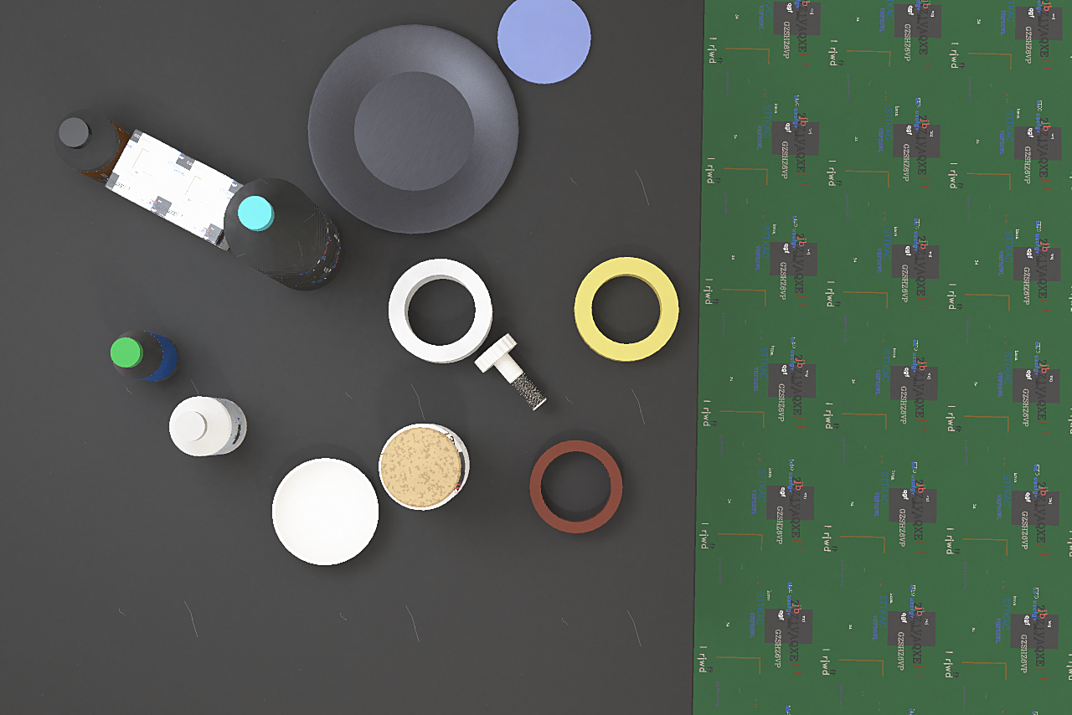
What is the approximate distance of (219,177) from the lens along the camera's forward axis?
1673mm

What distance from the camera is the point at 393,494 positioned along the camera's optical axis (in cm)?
160.1

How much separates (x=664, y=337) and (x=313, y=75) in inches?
18.93

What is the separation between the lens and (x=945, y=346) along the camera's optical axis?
8.785 ft

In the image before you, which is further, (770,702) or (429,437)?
(770,702)

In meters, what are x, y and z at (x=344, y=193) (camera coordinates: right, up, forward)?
(-0.208, 0.178, 1.730)

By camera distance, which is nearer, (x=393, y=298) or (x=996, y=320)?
(x=393, y=298)

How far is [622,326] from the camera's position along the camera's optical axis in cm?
173.8

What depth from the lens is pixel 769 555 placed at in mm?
2662

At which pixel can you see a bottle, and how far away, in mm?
[208, 426], 1607 mm

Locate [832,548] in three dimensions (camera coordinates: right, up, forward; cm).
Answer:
(49.7, -32.0, 266.3)

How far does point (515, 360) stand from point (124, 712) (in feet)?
1.864

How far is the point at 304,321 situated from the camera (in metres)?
1.738

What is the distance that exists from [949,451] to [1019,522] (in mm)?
166

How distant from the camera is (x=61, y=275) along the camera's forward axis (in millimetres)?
1741

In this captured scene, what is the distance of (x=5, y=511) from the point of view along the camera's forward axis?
68.08 inches

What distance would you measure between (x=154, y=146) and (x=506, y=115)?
0.376m

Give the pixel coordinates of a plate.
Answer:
(413, 129)
